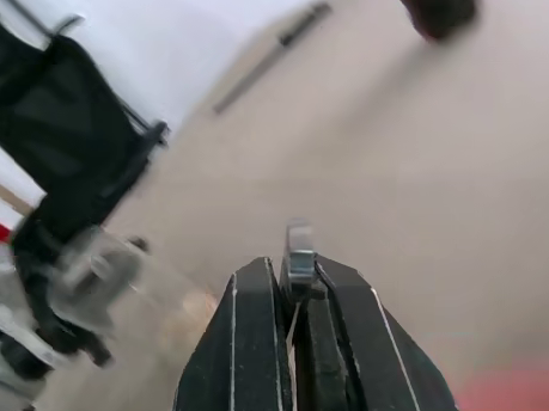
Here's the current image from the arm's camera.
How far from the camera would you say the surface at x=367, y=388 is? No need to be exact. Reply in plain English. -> Seen from the camera, the surface at x=367, y=388 lies at a depth of 6 cm.
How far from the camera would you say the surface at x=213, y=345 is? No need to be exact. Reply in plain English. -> Seen from the camera, the surface at x=213, y=345 lies at a depth of 7 cm.
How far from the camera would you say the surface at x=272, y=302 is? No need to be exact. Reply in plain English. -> Seen from the camera, the surface at x=272, y=302 lies at a depth of 7 cm.
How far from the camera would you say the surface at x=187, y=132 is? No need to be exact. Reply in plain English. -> Seen from the camera, the surface at x=187, y=132 lies at a depth of 79 cm.
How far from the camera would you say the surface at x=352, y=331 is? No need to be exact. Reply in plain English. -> Seen from the camera, the surface at x=352, y=331 lies at a depth of 7 cm.
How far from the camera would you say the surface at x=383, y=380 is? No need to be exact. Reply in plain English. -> Seen from the camera, the surface at x=383, y=380 lies at a depth of 6 cm.
